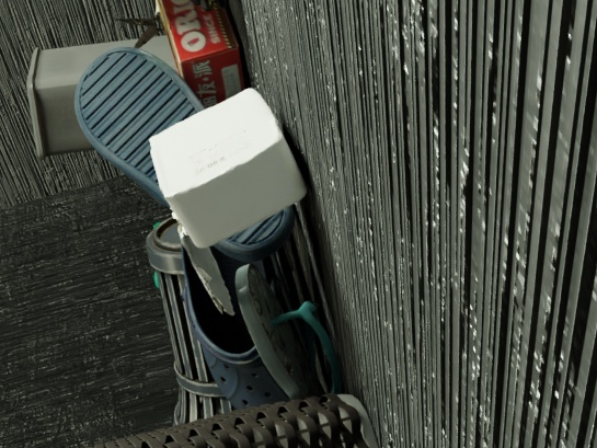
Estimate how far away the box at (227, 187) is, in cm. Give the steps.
Endpoints: (150, 139), (233, 314)
Physical size ≈ 14.5 cm
Size in pixels = sqrt((233 - 150)^2 + (314 - 139)^2) = 194 px
Focal length ≈ 1010 px
Depth = focal length * physical size / size in pixels = 1010 * 14.5 / 194 = 75.5 cm
